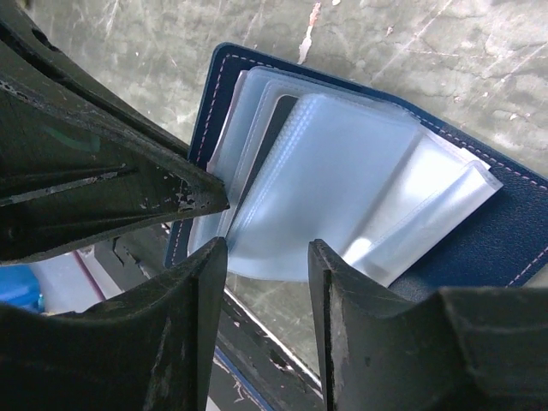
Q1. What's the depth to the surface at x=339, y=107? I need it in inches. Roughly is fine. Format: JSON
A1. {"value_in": 5}

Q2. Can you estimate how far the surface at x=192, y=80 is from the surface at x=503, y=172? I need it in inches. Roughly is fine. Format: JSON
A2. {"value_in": 7}

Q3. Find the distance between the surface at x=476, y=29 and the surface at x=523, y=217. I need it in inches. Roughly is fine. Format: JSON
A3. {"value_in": 3}

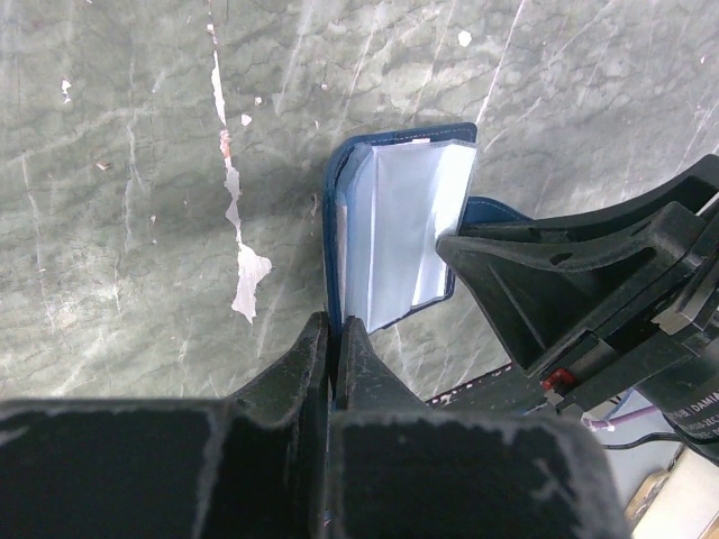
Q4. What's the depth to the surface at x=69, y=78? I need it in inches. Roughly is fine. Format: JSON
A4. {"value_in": 5}

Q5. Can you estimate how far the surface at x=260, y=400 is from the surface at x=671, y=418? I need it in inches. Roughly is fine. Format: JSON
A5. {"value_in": 7}

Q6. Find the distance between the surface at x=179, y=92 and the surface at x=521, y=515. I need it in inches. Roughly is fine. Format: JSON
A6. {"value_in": 7}

